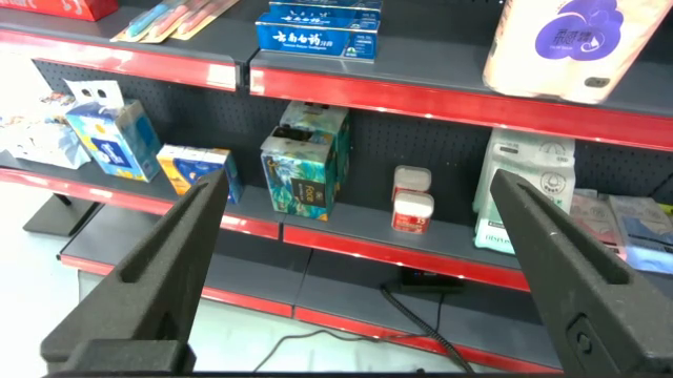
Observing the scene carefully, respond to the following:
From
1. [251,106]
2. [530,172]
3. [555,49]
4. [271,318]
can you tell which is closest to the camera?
[555,49]

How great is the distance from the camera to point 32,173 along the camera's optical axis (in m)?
0.832

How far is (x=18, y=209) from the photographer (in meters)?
1.234

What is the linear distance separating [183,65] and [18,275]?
1.075 meters

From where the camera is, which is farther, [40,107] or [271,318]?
[271,318]

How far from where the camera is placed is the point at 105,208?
1181 mm

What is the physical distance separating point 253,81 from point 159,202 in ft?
1.480

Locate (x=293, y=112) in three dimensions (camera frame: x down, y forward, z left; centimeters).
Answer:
(-17.6, 74.7, 9.7)

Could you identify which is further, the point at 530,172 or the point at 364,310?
the point at 364,310

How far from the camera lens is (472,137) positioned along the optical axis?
0.844 m

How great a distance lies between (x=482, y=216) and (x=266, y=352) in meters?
0.720

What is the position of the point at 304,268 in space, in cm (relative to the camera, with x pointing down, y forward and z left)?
(23.1, 107.5, 10.7)

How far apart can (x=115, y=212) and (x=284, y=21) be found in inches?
39.56

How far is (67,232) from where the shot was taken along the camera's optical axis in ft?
3.841

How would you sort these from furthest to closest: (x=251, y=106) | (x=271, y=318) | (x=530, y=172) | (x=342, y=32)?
1. (x=271, y=318)
2. (x=251, y=106)
3. (x=530, y=172)
4. (x=342, y=32)

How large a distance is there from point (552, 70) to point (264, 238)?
0.916m

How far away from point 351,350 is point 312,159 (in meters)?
0.663

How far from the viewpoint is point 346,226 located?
78.1 centimetres

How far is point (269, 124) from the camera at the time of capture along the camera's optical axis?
2.993ft

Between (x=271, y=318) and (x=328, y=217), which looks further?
(x=271, y=318)

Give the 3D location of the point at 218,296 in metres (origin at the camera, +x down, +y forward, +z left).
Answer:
(0.299, 1.005, 0.352)

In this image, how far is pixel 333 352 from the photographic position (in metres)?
1.037

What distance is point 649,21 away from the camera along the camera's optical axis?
37.7 cm
